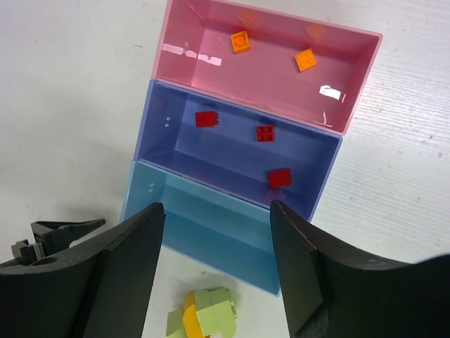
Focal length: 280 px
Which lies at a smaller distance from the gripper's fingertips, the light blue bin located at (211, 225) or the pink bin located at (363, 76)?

pink bin

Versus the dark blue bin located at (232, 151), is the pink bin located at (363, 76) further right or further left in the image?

right

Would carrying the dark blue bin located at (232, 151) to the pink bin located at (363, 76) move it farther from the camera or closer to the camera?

closer

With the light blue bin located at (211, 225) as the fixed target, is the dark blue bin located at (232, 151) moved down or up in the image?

down

